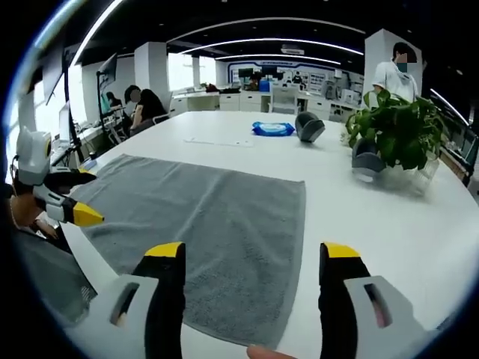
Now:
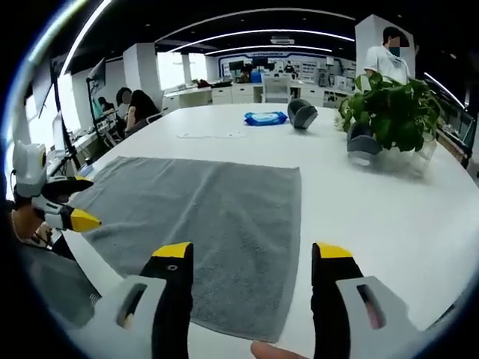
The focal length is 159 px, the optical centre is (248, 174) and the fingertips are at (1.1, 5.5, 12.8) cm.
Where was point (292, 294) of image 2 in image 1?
[292, 304]
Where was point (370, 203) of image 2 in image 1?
[372, 219]
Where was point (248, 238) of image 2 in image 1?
[252, 249]
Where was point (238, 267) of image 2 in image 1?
[241, 277]
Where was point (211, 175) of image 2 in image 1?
[217, 184]
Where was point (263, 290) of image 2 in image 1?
[263, 300]
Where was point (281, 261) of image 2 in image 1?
[282, 273]
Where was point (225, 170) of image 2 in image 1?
[231, 179]
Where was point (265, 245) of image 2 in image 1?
[268, 257]
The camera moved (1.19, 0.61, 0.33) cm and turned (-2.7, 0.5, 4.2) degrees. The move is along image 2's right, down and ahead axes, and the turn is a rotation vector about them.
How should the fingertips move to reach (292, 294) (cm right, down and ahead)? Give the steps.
Match in image 1: (292, 304)
Lens distortion: too large to triangulate
Depth by eye ~ 14.8 cm
Right of the camera ~ 5.4 cm
Down from the camera ~ 14.7 cm
Offset = (right, down, depth) - fingertips = (5.4, 14.7, 14.8) - (1.1, 5.5, 12.8) = (4.3, 9.2, 2.0) cm
If I closed now, would that point be between the fingertips? no
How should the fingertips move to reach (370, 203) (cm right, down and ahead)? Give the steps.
Match in image 1: (372, 219)
Lens distortion: too large to triangulate
Depth by eye ~ 25.0 cm
Right of the camera ~ 25.2 cm
Down from the camera ~ 5.9 cm
Offset = (right, down, depth) - fingertips = (25.2, 5.9, 25.0) - (1.1, 5.5, 12.8) = (24.1, 0.4, 12.2) cm
If I closed now, would that point be between the fingertips? no
